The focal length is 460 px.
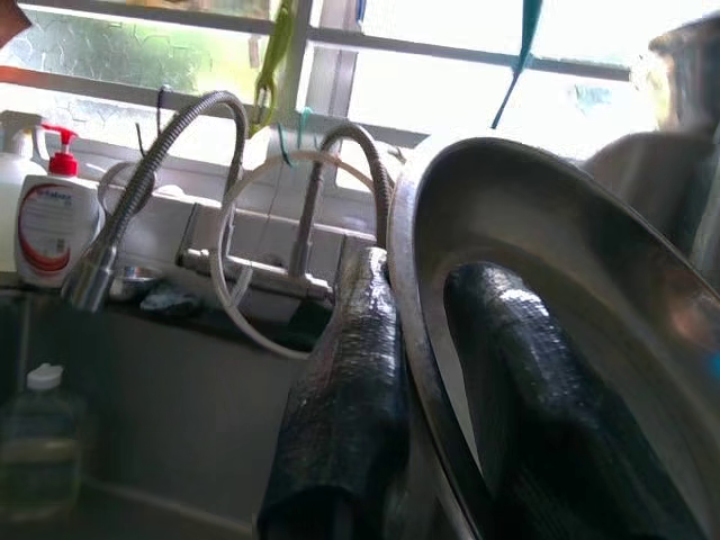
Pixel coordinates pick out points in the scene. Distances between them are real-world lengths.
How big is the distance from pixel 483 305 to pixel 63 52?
79.5cm

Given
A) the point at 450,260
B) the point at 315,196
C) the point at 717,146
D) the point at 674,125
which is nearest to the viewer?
the point at 450,260

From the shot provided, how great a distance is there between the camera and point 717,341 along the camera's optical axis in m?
0.18

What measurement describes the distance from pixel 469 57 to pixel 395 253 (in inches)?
21.06

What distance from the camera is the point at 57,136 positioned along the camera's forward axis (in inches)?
22.54

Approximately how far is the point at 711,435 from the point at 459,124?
483 mm

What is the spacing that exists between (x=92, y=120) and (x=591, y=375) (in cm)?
72.3

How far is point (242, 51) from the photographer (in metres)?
0.59

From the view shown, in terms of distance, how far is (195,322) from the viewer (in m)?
0.52

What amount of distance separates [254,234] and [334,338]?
0.50m

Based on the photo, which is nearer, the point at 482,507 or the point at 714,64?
the point at 482,507

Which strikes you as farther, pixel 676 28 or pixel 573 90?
pixel 573 90

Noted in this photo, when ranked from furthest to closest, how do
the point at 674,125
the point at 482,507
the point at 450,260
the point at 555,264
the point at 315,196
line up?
the point at 315,196 → the point at 674,125 → the point at 555,264 → the point at 450,260 → the point at 482,507

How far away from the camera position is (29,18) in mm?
652

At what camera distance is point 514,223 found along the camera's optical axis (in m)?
0.18

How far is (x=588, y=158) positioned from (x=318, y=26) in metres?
0.37

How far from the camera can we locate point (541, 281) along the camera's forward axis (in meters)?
0.19

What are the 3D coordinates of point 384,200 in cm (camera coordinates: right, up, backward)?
(1.8, 5.4, -38.0)

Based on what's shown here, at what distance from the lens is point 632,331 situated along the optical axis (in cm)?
18.8

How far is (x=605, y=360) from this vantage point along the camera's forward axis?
0.19m

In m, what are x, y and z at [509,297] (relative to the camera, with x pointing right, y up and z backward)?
(0.025, -0.006, -0.075)

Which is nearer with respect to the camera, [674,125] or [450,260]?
[450,260]

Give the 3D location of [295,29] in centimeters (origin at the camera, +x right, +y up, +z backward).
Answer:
(-8.4, 28.9, -54.9)
